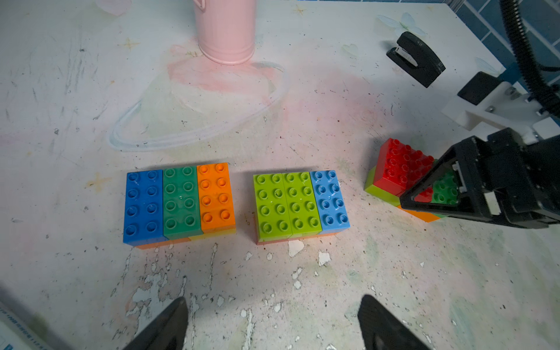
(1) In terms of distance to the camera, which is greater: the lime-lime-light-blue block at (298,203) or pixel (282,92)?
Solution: Pixel (282,92) is the more distant one.
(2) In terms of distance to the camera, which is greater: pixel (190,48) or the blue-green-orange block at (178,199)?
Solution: Pixel (190,48) is the more distant one.
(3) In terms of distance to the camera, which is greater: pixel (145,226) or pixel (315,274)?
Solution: Pixel (315,274) is the more distant one.
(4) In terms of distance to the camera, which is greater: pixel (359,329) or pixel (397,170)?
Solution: Pixel (397,170) is the more distant one.
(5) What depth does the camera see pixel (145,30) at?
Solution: About 31.9 cm.
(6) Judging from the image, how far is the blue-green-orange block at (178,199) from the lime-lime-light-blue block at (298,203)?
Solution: My estimate is 11.8 cm.
